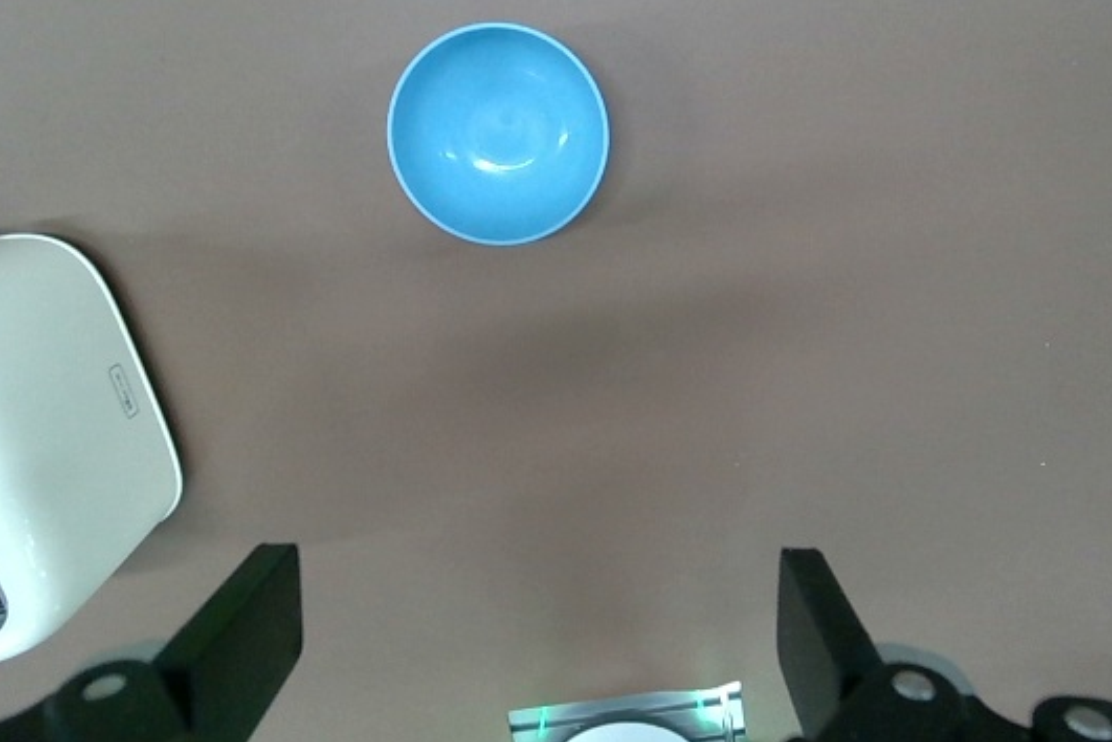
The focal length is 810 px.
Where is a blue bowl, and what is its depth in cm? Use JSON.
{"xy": [497, 114], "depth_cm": 52.3}
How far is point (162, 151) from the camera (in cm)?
54.2
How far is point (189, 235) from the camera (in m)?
0.56
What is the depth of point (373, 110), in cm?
53.6
